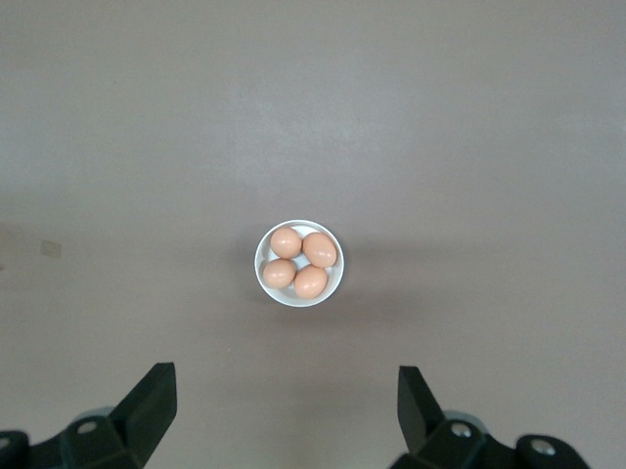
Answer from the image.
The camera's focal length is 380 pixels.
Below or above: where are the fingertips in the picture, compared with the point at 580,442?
above

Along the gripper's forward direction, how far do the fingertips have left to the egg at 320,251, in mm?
342 mm

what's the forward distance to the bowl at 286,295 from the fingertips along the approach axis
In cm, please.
35.4 cm

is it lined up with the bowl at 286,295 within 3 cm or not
nope

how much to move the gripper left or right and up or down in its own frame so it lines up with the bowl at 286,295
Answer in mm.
left: 26 mm, down: 64 mm

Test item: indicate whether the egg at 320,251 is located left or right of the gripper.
right

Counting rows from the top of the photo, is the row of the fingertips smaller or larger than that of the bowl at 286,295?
larger

